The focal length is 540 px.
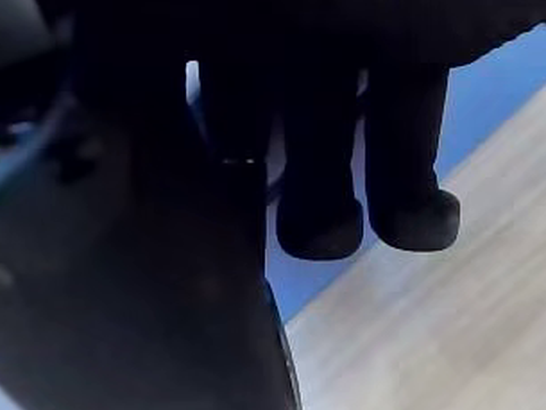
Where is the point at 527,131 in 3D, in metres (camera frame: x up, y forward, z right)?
(0.019, 0.136, 0.065)

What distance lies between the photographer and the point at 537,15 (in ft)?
0.201

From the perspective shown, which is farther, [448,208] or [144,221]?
[448,208]

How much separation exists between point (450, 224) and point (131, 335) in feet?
0.232

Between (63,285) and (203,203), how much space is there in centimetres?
1.7

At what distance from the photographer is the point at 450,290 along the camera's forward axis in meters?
0.134

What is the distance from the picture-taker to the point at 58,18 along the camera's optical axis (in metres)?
0.050

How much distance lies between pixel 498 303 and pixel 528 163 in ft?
0.117

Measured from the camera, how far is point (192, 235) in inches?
2.44

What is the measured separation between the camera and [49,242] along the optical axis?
0.052m

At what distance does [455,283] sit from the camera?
0.438 ft

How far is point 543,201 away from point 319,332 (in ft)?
0.228

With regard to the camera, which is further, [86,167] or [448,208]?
[448,208]

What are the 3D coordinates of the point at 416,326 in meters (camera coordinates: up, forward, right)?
(-0.030, 0.136, 0.036)

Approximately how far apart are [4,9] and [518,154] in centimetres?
12.2

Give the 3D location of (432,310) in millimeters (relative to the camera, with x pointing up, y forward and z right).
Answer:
(-26, 135, 40)

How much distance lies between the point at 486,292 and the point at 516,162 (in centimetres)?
3.4

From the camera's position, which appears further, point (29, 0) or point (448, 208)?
point (448, 208)

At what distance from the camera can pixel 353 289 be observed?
0.153 meters

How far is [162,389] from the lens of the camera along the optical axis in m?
0.069

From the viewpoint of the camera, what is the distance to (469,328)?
12.7 centimetres
